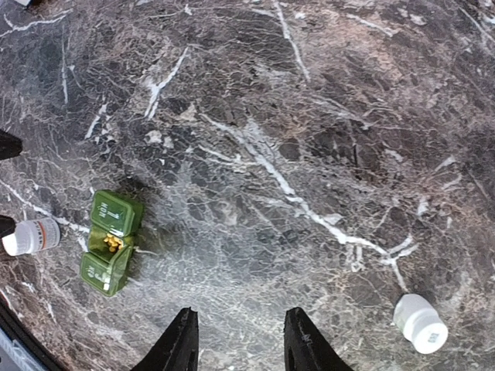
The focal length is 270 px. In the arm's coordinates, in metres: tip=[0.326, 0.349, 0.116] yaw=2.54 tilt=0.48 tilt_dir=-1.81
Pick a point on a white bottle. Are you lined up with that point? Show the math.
White bottle: pixel (33, 236)
Going straight down, the gripper lands at: (266, 255)
Error right in the image: about -0.215 m
Error up in the image: about 0.005 m
Image right, in the arm's axes = (cos(yaw), sin(yaw)) = (cos(2.54), sin(2.54)) = (-0.824, 0.566)
Image up, in the arm's axes = (-sin(yaw), cos(yaw)) = (-0.566, -0.824)
Move = error right * image right + error up * image up = -0.215 * (-0.824, 0.566) + 0.005 * (-0.566, -0.824) = (0.174, -0.126) m
Target = tip + move = (0.326, 0.349) + (0.174, -0.126) = (0.500, 0.223) m
Length of the move = sqrt(0.174^2 + (-0.126)^2) = 0.215 m
Lined up (within 0.02 m)? 0.215 >= 0.02, so no
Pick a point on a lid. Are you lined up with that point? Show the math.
Lid: pixel (112, 212)
Going straight down, the gripper lands at: (266, 255)
Error right in the image: about -0.118 m
Error up in the image: about 0.032 m
Image right, in the arm's axes = (cos(yaw), sin(yaw)) = (cos(2.54), sin(2.54)) = (-0.824, 0.566)
Image up, in the arm's axes = (-sin(yaw), cos(yaw)) = (-0.566, -0.824)
Move = error right * image right + error up * image up = -0.118 * (-0.824, 0.566) + 0.032 * (-0.566, -0.824) = (0.079, -0.093) m
Target = tip + move = (0.326, 0.349) + (0.079, -0.093) = (0.405, 0.256) m
Length of the move = sqrt(0.079^2 + (-0.093)^2) = 0.122 m
Lined up (within 0.02 m)? 0.122 >= 0.02, so no
